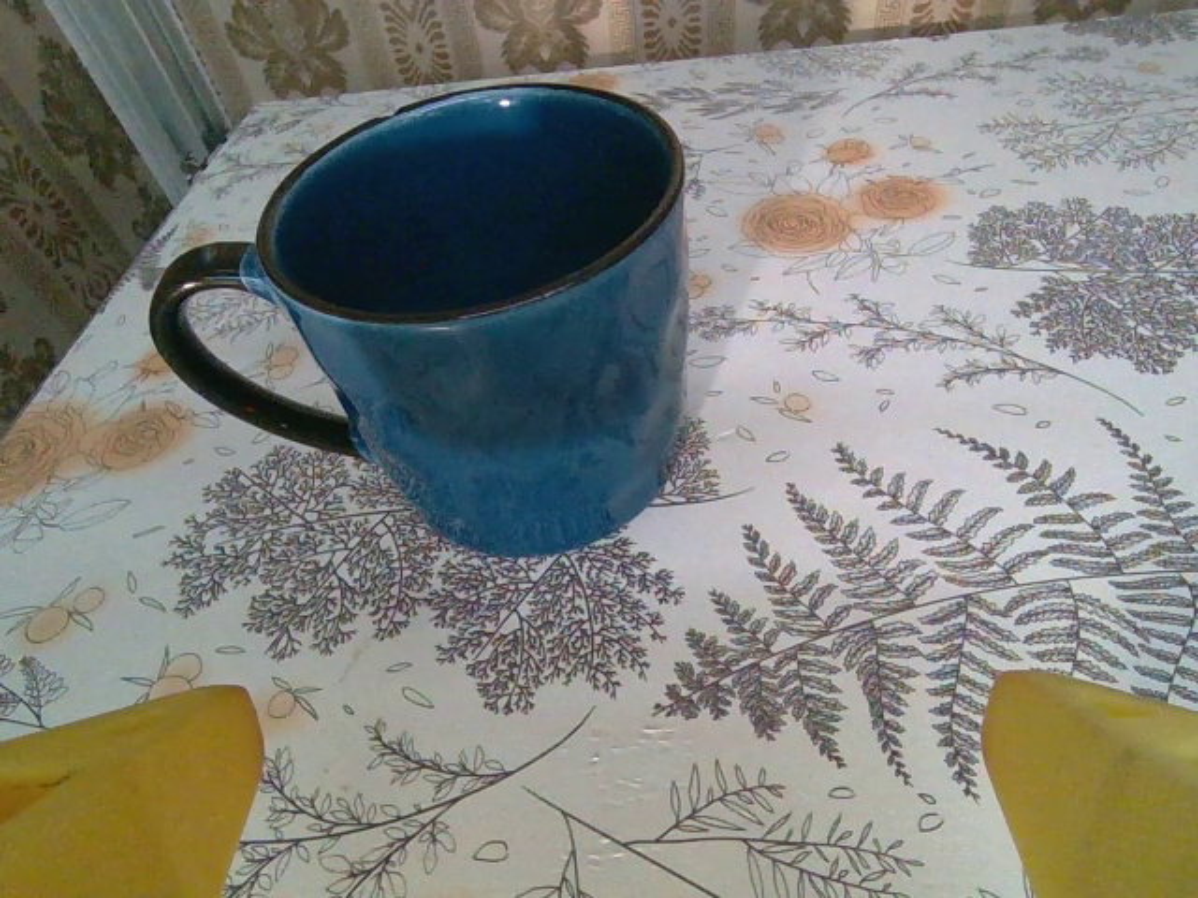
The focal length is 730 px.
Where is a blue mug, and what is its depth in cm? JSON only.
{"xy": [472, 257], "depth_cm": 19.1}
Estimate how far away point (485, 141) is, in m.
0.177
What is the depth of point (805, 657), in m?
0.166
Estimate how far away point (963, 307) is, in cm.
23.5
